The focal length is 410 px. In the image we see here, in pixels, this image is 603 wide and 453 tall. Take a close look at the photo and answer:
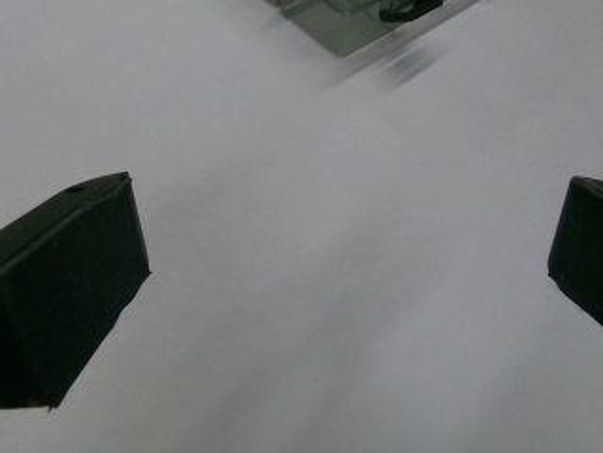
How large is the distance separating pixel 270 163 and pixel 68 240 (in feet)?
0.501

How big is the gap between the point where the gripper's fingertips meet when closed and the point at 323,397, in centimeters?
8.9

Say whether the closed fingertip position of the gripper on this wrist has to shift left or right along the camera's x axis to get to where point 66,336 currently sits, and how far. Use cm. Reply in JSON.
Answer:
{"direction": "left", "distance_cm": 4.9}

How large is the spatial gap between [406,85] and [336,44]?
0.178 feet

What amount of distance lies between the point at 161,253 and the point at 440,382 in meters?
0.133

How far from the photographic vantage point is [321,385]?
0.531 ft

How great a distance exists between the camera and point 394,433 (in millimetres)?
154

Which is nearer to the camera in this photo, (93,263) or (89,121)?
(93,263)

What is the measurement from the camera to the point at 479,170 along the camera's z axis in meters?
0.214

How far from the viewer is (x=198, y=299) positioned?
180 mm

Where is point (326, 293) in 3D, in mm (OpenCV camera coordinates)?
(11, 30, 181)

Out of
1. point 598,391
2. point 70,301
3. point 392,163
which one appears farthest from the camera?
point 392,163

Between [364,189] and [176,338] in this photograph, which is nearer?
[176,338]

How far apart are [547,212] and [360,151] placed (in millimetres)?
101

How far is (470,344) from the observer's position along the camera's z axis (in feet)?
0.556

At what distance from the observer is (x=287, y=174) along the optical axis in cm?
21.2

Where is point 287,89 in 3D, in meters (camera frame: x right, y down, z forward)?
(-0.008, -0.081, 0.242)

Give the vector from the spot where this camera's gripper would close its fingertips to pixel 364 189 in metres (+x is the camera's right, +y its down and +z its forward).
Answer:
(0.022, -0.014, 0.100)

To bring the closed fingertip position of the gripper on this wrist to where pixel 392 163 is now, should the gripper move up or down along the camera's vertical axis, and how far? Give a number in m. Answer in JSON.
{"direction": "up", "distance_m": 0.029}

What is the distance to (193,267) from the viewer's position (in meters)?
0.187

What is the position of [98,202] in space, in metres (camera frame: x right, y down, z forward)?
(-0.037, -0.004, 0.076)

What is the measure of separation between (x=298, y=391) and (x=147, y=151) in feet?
0.469

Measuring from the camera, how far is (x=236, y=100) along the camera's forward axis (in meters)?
0.237

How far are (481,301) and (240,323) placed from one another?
107mm

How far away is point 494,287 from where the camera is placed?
0.597 feet

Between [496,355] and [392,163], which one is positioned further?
[392,163]

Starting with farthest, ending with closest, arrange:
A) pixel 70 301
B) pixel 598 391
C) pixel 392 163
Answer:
pixel 392 163
pixel 598 391
pixel 70 301
